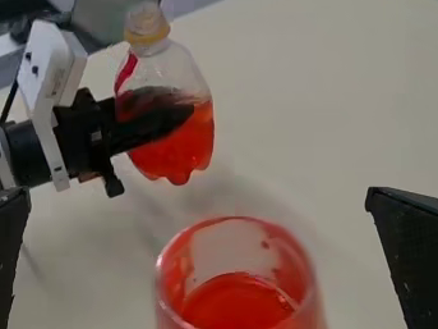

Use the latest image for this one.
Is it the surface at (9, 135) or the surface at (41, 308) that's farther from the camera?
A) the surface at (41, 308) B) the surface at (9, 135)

A

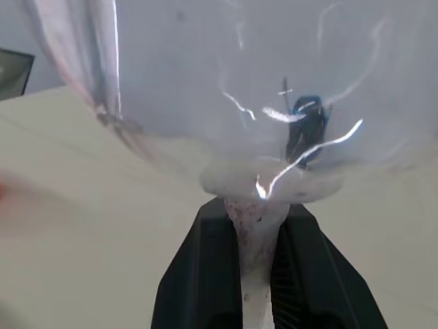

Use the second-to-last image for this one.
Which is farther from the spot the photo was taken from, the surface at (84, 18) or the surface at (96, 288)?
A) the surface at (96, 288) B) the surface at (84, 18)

B

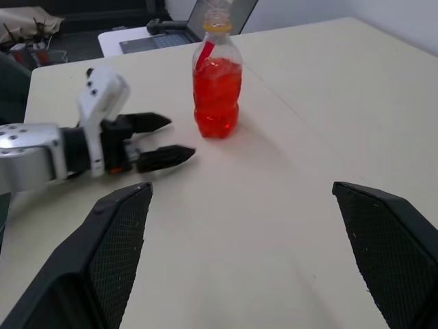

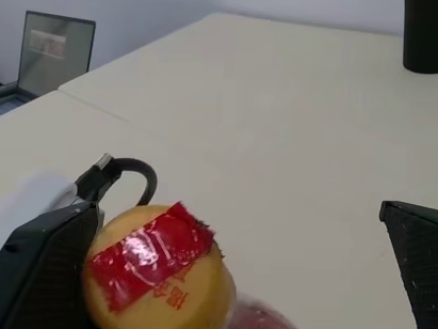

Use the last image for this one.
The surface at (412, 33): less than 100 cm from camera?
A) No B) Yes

B

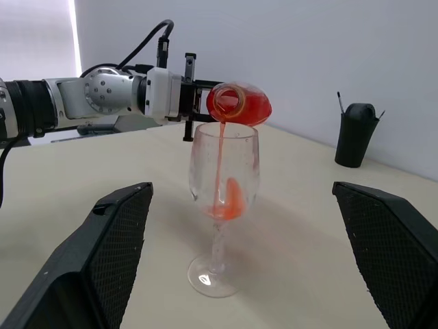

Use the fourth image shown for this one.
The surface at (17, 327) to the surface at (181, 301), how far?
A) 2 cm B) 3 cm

B

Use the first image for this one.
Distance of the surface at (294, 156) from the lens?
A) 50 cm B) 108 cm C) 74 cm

A

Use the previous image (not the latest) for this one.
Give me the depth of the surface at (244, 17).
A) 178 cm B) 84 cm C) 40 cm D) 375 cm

B

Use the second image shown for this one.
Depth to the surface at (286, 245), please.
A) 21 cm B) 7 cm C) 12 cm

B

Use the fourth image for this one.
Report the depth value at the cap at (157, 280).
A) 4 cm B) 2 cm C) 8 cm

C

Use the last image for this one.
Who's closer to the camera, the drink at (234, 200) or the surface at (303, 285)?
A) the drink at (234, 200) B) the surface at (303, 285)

A

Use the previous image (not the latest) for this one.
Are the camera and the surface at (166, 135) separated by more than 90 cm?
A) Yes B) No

B

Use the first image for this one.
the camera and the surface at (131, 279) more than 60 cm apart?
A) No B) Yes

A

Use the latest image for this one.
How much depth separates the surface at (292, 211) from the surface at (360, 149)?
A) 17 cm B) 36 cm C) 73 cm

A

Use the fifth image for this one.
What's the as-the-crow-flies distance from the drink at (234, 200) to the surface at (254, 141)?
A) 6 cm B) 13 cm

A

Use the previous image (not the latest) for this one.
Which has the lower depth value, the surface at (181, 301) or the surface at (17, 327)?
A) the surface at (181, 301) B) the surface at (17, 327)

B

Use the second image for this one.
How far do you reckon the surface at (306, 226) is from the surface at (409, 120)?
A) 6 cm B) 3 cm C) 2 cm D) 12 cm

A

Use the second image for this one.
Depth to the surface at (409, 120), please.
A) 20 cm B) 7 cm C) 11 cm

C

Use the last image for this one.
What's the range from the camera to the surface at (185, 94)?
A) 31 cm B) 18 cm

A

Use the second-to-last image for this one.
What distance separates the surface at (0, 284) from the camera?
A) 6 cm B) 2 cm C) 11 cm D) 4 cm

A

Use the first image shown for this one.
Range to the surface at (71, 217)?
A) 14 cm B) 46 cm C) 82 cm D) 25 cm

B

